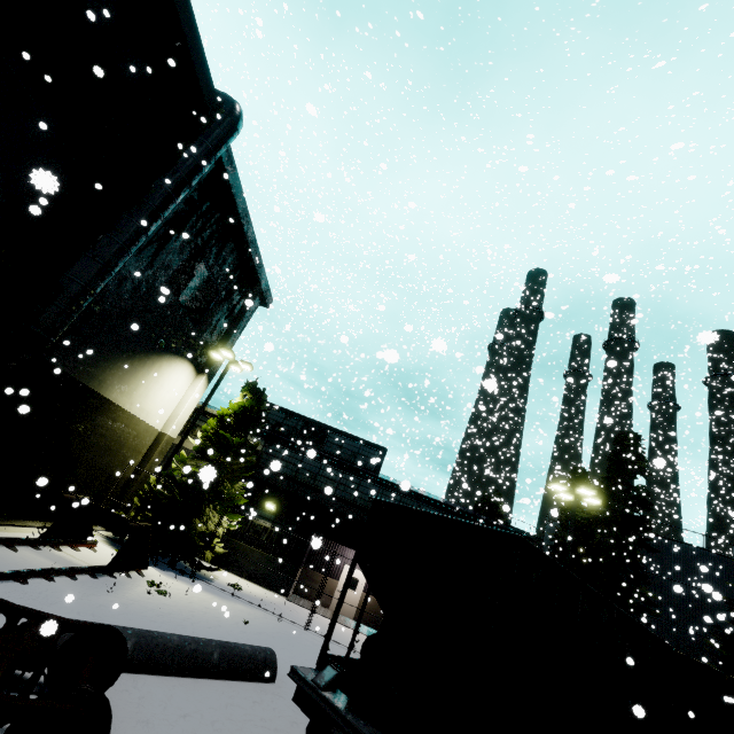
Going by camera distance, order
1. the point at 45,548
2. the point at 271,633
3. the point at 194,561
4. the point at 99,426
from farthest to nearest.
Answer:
1. the point at 194,561
2. the point at 99,426
3. the point at 271,633
4. the point at 45,548

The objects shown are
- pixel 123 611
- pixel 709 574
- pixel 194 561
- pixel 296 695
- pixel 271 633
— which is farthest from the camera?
pixel 709 574

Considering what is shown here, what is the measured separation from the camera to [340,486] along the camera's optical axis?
22.6 meters

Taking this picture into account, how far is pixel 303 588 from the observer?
854 inches

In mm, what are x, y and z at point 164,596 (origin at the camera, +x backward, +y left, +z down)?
(-12000, 6619, 7519)

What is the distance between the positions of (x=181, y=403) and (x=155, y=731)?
1664 cm

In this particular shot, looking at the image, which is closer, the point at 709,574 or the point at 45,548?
the point at 45,548

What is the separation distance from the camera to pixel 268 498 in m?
21.9

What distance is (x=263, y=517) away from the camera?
21.5 m

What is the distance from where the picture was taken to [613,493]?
2825cm

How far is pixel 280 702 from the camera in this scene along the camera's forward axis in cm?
834

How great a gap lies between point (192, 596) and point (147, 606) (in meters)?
2.92

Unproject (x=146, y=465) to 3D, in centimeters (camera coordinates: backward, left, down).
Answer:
(-1889, 1136, 505)

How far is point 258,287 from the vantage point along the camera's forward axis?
23047 mm

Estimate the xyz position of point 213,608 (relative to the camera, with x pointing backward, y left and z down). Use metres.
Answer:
(-12.97, 5.41, 8.53)

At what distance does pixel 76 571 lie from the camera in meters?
10.3

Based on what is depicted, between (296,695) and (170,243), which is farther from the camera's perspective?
(170,243)

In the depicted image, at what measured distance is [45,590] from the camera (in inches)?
342

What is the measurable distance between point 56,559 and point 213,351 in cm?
1154

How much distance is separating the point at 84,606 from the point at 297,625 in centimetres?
903

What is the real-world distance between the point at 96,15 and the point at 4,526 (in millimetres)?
15710

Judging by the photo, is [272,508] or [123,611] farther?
[272,508]

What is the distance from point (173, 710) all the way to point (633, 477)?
33.1 meters
